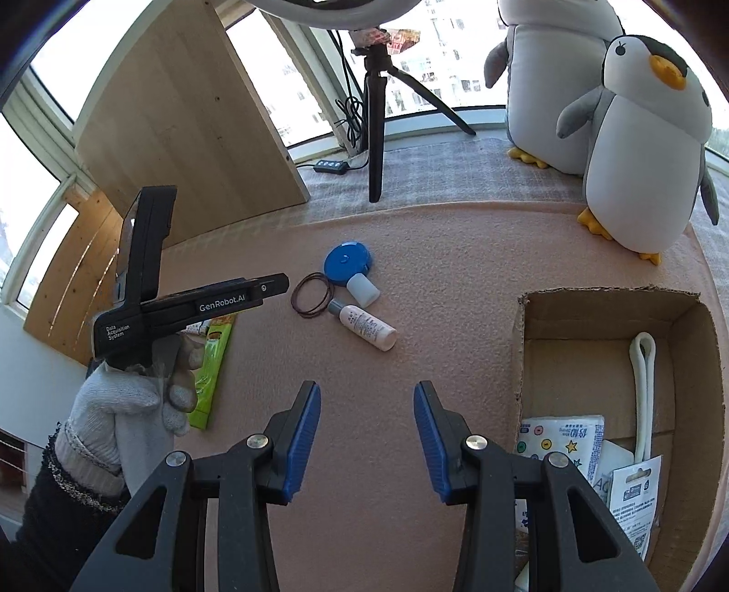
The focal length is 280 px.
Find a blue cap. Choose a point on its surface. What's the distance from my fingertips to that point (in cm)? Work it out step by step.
Where the fingertips would meet: pixel (368, 393), depth: about 12.9 cm
Blue cap: pixel (347, 260), depth: about 28.4 cm
Ahead = object depth - fingertip depth = 28.4 - 12.9 = 15.5 cm
Right of the fingertips: about -2.0 cm
Down from the fingertips: about -9.3 cm
Distance = sqrt(ahead^2 + right^2 + down^2) = sqrt(15.5^2 + (-2.0)^2 + (-9.3)^2) = 18.2 cm
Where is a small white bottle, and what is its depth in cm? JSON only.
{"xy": [376, 331], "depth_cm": 22.8}
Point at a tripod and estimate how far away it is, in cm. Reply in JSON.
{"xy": [376, 107], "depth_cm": 25.7}
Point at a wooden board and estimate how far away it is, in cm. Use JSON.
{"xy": [198, 134], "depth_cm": 30.3}
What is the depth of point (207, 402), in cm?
27.5
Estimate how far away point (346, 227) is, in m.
0.328
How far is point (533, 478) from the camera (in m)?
0.060
